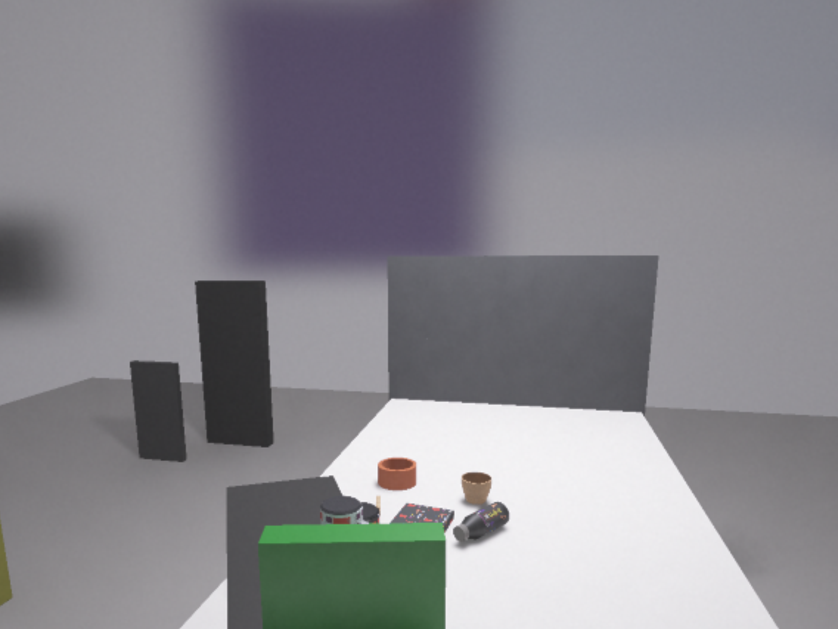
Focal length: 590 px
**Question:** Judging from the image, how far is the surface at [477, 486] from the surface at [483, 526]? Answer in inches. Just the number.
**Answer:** 6.0

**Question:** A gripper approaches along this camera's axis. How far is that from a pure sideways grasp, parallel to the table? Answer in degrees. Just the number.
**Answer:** 7

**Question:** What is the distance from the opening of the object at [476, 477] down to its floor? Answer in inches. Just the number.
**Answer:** 1.9

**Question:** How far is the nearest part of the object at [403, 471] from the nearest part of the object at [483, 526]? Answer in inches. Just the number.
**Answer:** 8.9

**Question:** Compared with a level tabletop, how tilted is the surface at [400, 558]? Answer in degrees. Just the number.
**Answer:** 90

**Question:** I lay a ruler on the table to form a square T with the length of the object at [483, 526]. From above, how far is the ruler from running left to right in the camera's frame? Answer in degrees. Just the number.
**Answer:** 45

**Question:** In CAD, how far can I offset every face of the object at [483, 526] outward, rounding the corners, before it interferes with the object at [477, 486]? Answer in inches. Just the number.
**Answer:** 2.6

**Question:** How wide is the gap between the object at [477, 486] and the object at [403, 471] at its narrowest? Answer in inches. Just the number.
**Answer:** 4.7

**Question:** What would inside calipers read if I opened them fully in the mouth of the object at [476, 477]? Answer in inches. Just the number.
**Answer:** 2.5

